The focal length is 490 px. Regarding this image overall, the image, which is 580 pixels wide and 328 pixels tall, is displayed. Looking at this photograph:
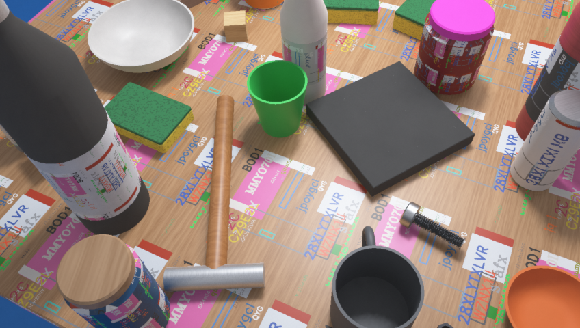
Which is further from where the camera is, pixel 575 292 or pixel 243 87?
pixel 243 87

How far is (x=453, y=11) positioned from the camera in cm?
63.9

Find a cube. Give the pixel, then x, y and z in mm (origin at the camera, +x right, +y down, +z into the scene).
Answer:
[235,26], at (-85, -216, 767)

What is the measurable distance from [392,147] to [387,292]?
0.620ft

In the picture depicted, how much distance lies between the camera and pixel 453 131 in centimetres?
64.2

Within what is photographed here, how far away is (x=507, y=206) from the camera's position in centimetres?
60.0

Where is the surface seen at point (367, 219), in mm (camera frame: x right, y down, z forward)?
(95, 67, 598)

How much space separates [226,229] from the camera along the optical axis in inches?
22.73

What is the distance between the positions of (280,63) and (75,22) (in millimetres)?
418

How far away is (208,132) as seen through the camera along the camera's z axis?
27.06 inches

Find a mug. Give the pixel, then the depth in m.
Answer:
(375, 288), 0.544 m

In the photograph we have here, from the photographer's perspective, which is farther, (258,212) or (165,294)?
(258,212)

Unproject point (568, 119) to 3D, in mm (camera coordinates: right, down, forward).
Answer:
(288, -46, 505)

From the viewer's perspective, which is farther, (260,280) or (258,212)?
(258,212)

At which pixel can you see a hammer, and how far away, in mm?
(217, 224), 574 mm

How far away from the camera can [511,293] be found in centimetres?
52.1

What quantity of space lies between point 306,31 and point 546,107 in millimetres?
285

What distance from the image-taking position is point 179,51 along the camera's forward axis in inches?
28.53

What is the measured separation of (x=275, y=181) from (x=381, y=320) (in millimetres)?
218

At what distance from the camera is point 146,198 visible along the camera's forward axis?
611mm

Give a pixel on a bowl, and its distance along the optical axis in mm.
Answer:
[141, 34], 806 mm
